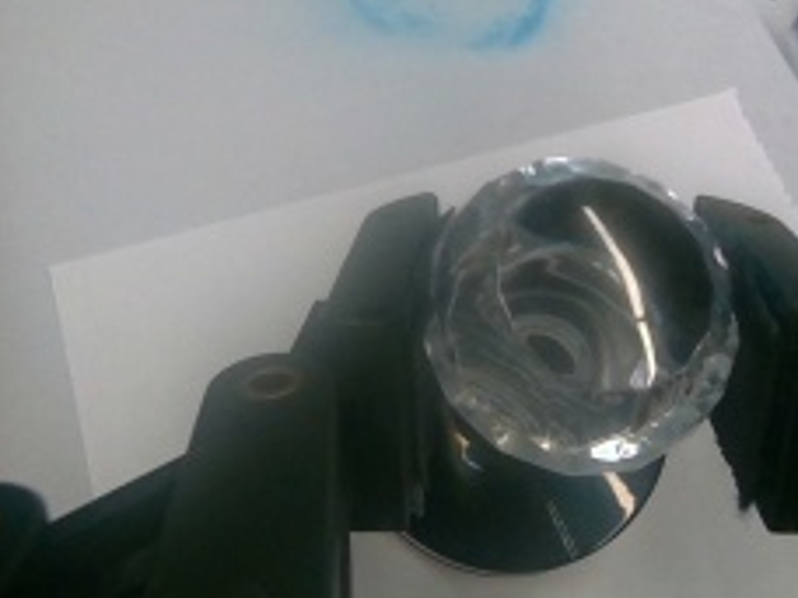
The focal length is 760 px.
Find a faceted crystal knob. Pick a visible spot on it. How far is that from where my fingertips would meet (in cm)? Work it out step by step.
Where the fingertips would meet: pixel (562, 285), depth ~ 11.2 cm
Faceted crystal knob: pixel (544, 285), depth ~ 8.8 cm
Ahead = object depth - fingertip depth = 8.8 - 11.2 = -2.4 cm
Right of the fingertips ~ -0.4 cm
Down from the fingertips ~ -0.1 cm
Straight-line distance = sqrt(ahead**2 + right**2 + down**2) = sqrt((-2.4)**2 + (-0.4)**2 + (-0.1)**2) = 2.4 cm
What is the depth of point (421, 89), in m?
0.164
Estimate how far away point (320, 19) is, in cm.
16.8
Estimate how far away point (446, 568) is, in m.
0.116
